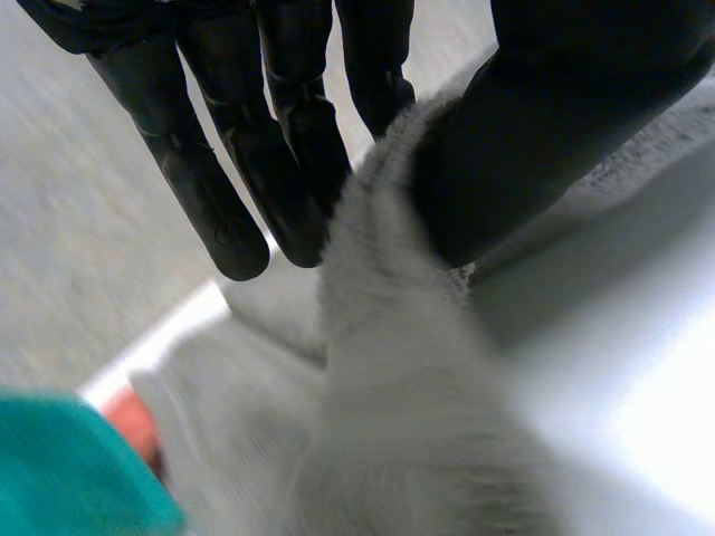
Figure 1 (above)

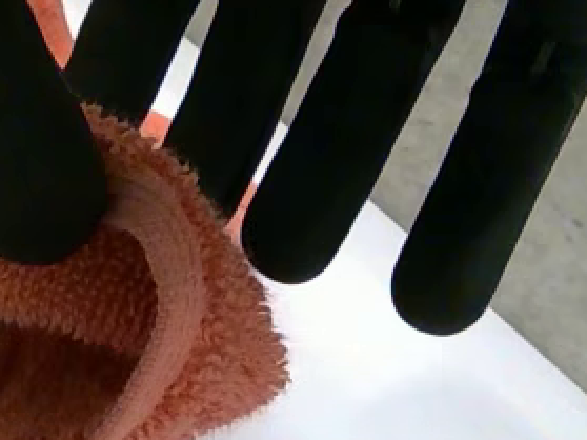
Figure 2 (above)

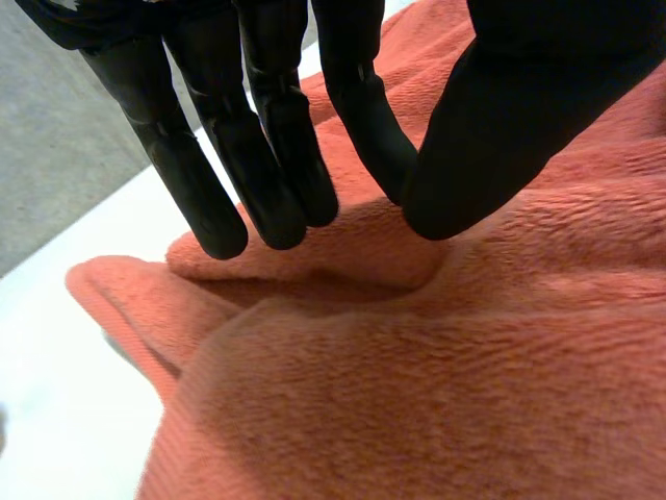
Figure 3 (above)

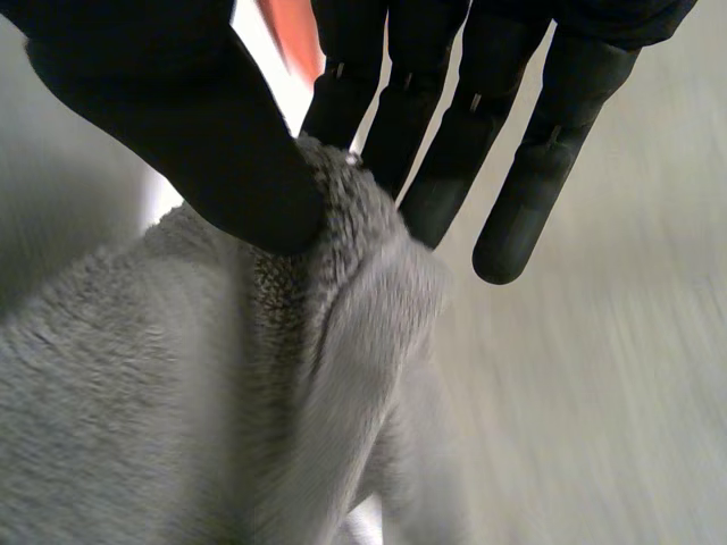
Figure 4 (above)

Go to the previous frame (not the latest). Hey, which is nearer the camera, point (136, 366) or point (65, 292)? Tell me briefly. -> Point (136, 366), I think.
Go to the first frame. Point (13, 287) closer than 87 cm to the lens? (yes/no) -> yes
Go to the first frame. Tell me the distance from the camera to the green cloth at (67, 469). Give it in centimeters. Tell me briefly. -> The camera is 17.2 cm from the green cloth at (67, 469).
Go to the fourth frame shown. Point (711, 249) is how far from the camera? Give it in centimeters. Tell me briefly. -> That's 54.2 cm.
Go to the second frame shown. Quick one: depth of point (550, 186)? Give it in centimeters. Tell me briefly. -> Roughly 62.4 cm from the viewpoint.
